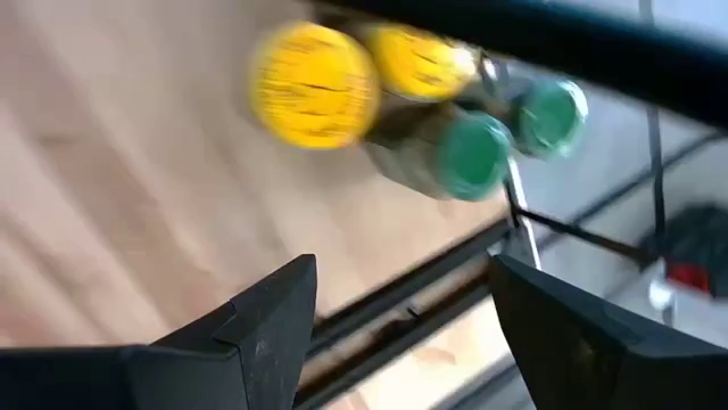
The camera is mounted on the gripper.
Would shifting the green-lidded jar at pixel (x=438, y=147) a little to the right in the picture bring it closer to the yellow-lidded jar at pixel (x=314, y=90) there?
no
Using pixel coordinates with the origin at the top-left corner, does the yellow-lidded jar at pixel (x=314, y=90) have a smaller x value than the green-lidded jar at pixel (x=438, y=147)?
yes
